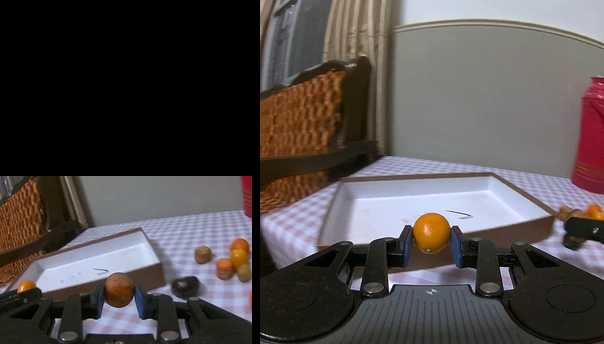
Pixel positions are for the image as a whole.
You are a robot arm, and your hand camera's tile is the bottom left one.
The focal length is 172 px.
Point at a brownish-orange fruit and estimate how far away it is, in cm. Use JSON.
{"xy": [119, 290], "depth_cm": 12.7}
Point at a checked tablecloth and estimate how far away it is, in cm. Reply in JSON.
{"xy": [204, 230], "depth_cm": 41.1}
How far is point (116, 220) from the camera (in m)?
0.79
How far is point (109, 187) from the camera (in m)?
0.73
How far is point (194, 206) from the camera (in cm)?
57.9
